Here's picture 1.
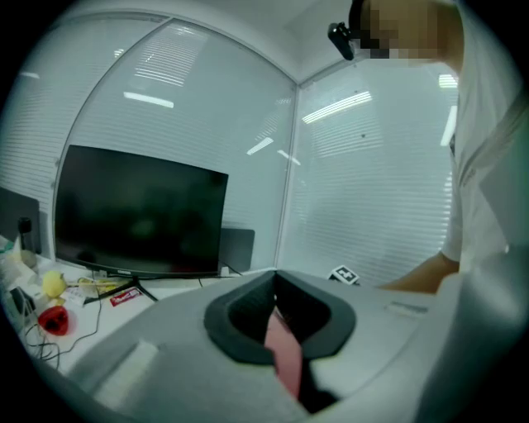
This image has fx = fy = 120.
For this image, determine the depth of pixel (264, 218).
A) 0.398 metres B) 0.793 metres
B)
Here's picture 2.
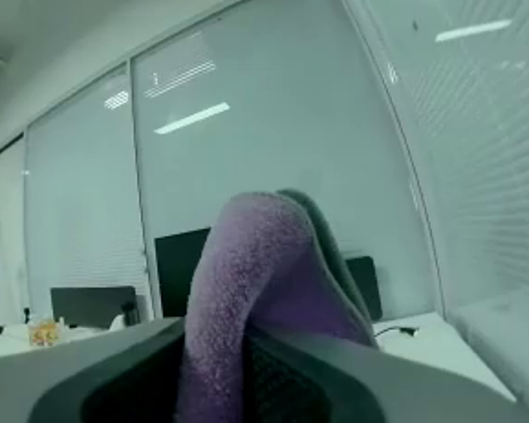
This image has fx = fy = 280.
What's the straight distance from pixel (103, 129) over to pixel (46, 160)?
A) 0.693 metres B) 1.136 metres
A)
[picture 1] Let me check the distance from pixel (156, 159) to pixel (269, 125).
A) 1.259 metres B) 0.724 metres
B)
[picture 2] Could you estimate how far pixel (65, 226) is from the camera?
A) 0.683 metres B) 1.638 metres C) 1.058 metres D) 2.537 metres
B)
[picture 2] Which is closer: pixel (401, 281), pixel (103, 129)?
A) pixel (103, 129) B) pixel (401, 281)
B)
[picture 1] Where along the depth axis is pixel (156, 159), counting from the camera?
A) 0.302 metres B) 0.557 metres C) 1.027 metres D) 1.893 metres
A)
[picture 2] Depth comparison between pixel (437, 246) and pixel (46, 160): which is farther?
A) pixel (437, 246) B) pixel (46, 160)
B)
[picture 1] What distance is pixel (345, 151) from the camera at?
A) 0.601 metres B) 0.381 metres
A)
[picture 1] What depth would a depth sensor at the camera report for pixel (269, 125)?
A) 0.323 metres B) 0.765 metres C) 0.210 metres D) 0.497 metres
B)
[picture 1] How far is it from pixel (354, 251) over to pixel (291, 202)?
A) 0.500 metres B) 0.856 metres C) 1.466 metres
A)
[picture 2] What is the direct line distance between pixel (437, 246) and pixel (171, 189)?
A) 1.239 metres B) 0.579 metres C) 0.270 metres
A)
